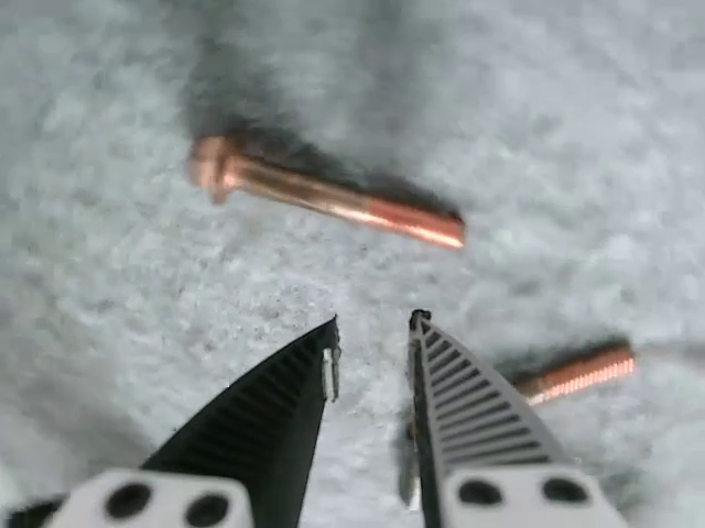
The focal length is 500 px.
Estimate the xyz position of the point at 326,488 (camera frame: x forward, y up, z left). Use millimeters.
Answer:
(214, -96, 11)

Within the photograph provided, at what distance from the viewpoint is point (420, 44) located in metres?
0.121

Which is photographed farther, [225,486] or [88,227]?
[88,227]

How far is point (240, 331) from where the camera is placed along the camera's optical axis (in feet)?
0.570

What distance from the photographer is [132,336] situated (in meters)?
0.181

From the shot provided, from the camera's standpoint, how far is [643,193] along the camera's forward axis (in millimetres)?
133

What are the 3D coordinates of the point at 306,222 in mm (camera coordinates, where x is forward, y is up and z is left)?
(149, 13, 14)

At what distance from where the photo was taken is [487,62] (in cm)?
12.1

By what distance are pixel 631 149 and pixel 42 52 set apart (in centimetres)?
15.6

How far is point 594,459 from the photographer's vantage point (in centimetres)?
18.5

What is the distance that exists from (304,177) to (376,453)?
0.119m

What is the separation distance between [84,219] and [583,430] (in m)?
0.184

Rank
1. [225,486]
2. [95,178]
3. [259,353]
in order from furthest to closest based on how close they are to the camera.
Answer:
[259,353] → [95,178] → [225,486]

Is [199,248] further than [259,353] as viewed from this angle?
No

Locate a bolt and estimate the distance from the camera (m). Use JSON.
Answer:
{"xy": [324, 196], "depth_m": 0.138}

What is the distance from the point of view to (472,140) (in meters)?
0.131

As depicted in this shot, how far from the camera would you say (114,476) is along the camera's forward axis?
7.6cm
